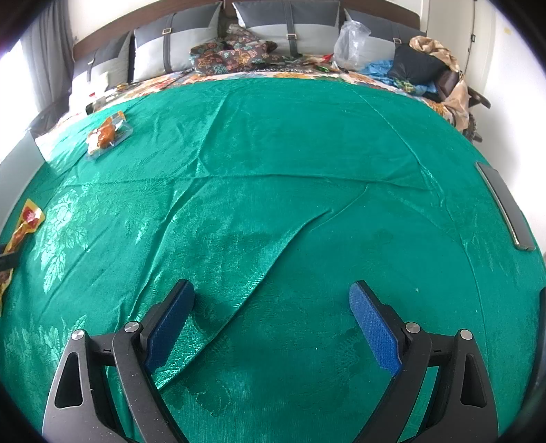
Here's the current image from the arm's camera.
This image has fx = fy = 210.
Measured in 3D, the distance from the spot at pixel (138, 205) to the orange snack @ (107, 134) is 18.9cm.
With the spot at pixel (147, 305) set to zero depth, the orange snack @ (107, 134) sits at 12.1cm.
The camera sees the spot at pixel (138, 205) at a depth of 16.0cm.
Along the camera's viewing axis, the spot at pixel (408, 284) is 11.6cm out.
